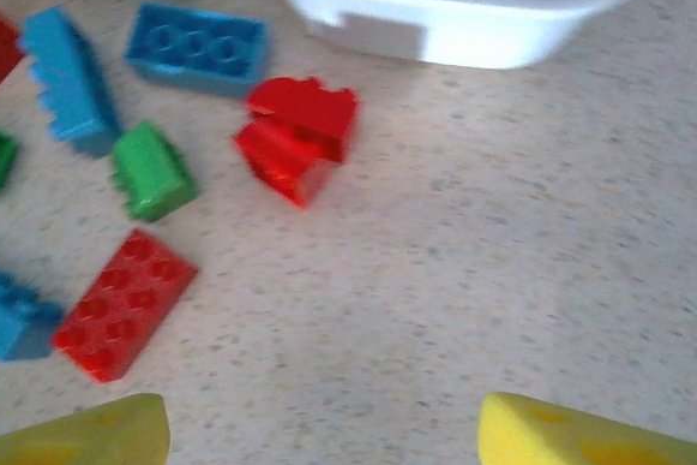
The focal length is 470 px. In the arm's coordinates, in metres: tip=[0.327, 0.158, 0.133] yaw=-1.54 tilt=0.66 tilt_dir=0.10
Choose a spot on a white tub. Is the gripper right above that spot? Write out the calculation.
White tub: at (469, 22)
Where the gripper would land: (337, 372)
Error right in the image ≈ 0.056 m
Error up in the image ≈ 0.135 m
Image right, in the arm's axes = (cos(yaw), sin(yaw)) = (cos(-1.54), sin(-1.54)) = (0.031, -1.000)
Image up, in the arm's axes = (-sin(yaw), cos(yaw)) = (1.000, 0.031)
Move = error right * image right + error up * image up = 0.056 * (0.031, -1.000) + 0.135 * (1.000, 0.031) = (0.137, -0.052) m
Target = tip + move = (0.327, 0.158) + (0.137, -0.052) = (0.464, 0.106) m
Length of the move = sqrt(0.137^2 + (-0.052)^2) = 0.147 m
Lined up (within 0.02 m)? 0.147 >= 0.02, so no
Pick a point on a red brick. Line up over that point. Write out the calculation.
Red brick: at (296, 135)
Where the gripper would land: (337, 372)
Error right in the image ≈ -0.015 m
Error up in the image ≈ 0.102 m
Image right, in the arm's axes = (cos(yaw), sin(yaw)) = (cos(-1.54), sin(-1.54)) = (0.031, -1.000)
Image up, in the arm's axes = (-sin(yaw), cos(yaw)) = (1.000, 0.031)
Move = error right * image right + error up * image up = -0.015 * (0.031, -1.000) + 0.102 * (1.000, 0.031) = (0.102, 0.018) m
Target = tip + move = (0.327, 0.158) + (0.102, 0.018) = (0.429, 0.176) m
Length of the move = sqrt(0.102^2 + 0.018^2) = 0.104 m
Lined up to begin with (within 0.02 m)? 0.104 >= 0.02, so no
